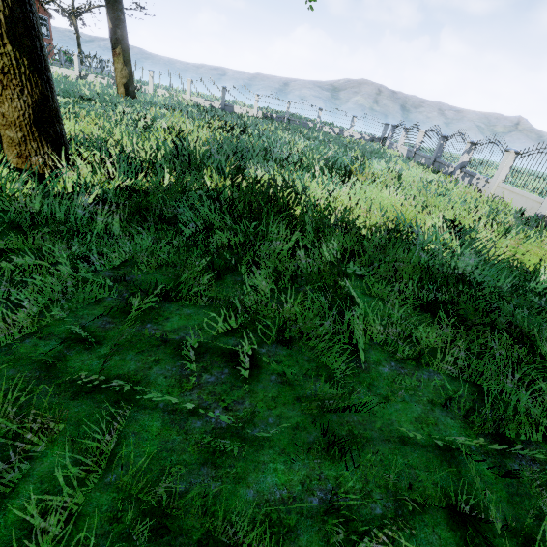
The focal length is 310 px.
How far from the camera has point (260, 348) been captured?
3.11 m

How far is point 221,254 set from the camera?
4687 mm

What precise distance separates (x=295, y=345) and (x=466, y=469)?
1.68 m

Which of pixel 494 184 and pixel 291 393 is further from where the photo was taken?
pixel 494 184

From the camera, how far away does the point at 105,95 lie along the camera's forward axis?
67.4 feet

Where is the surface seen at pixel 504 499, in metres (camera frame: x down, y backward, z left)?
(1.63, -2.21, -1.68)

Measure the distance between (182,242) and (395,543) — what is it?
4212 mm

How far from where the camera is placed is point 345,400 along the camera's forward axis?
2.73 m

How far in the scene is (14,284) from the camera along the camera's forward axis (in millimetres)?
3136

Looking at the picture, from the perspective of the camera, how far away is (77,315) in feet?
10.1

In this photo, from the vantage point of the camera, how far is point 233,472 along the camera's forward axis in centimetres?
208

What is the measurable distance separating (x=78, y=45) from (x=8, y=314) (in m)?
57.6

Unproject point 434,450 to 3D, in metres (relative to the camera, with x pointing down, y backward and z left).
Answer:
(1.41, -2.45, -1.29)

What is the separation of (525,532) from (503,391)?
1.43 m

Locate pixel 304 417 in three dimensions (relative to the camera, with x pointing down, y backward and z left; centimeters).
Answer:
(116, -252, -26)

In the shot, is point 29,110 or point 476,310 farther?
point 29,110

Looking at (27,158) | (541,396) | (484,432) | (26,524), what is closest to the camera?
(26,524)

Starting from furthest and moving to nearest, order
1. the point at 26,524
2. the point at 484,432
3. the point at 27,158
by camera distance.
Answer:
the point at 27,158 > the point at 484,432 > the point at 26,524

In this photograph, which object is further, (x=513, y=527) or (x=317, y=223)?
(x=317, y=223)

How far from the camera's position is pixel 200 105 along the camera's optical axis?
92.3 ft

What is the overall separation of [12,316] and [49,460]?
1.49m

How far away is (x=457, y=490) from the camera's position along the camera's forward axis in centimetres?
221

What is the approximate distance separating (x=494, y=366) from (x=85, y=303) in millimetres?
4426
